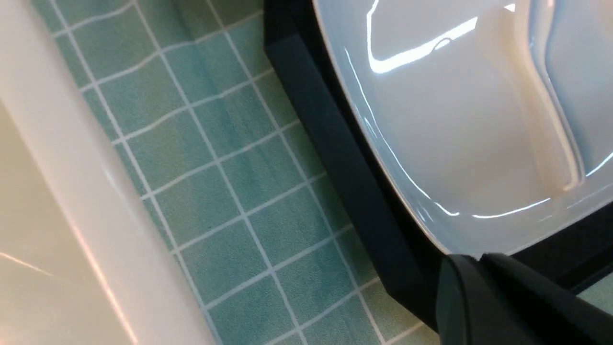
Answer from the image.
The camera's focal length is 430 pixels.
The 3D distance between the point at (110, 202) and the point at (476, 274) comes to 0.107 meters.
Looking through the camera, the point at (413, 137) is about 0.301 meters away.
The point at (413, 137) lies at a distance from the point at (36, 244) of about 0.246 meters.
The point at (72, 167) and the point at (159, 261) are 0.039 meters apart.
